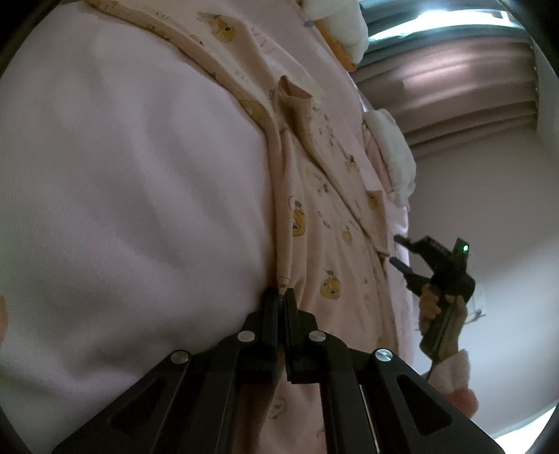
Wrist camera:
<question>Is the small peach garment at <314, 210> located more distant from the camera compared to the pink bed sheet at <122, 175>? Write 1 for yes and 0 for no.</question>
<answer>1</answer>
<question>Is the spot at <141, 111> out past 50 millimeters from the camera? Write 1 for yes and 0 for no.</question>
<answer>1</answer>
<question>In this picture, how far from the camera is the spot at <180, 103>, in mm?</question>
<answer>93 millimeters</answer>
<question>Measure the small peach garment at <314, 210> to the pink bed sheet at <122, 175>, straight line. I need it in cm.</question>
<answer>14.7 centimeters</answer>
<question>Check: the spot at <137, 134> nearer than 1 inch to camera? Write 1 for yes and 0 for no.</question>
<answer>0</answer>
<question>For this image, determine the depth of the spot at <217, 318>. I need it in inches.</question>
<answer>3.3 inches</answer>
